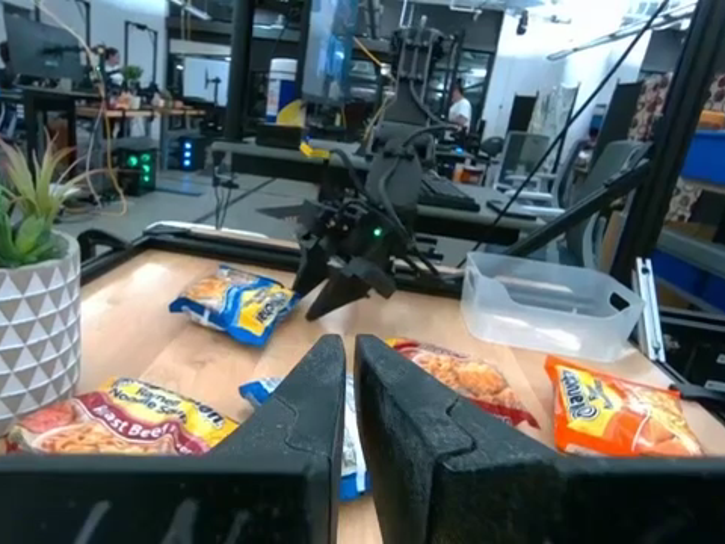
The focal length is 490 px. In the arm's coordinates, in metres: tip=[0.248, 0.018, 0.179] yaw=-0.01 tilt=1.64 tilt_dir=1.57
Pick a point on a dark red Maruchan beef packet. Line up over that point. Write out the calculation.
Dark red Maruchan beef packet: pixel (476, 380)
Where the gripper would land: below the image
Offset right in the image ≈ 0.152 m
Offset up in the image ≈ 0.283 m
Image right, in the arm's axes = (cos(yaw), sin(yaw)) = (cos(-0.01), sin(-0.01)) = (1.000, -0.010)
Image up, in the arm's axes = (-sin(yaw), cos(yaw)) = (0.010, 1.000)
Move = offset right × image right + offset up × image up = 0.152 × (1.000, -0.010) + 0.283 × (0.010, 1.000) = (0.155, 0.281) m
Target = tip + move = (0.248, 0.018) + (0.155, 0.281) = (0.403, 0.299) m
Distance to move = √(0.155² + 0.281²) = 0.321 m
Lined up before moving (within 0.02 m)? 0.321 ≥ 0.02, so no
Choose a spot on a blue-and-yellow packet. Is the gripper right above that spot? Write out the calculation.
Blue-and-yellow packet: pixel (234, 301)
Where the gripper would land: below the image
Offset right in the image ≈ -0.074 m
Offset up in the image ≈ 0.398 m
Image right, in the arm's axes = (cos(yaw), sin(yaw)) = (cos(-0.01), sin(-0.01)) = (1.000, -0.010)
Image up, in the arm's axes = (-sin(yaw), cos(yaw)) = (0.010, 1.000)
Move = offset right × image right + offset up × image up = -0.074 × (1.000, -0.010) + 0.398 × (0.010, 1.000) = (-0.070, 0.399) m
Target = tip + move = (0.248, 0.018) + (-0.070, 0.399) = (0.178, 0.417) m
Distance to move = √((-0.070)² + 0.399²) = 0.405 m
Lined up (within 0.02 m)? 0.405 ≥ 0.02, so no
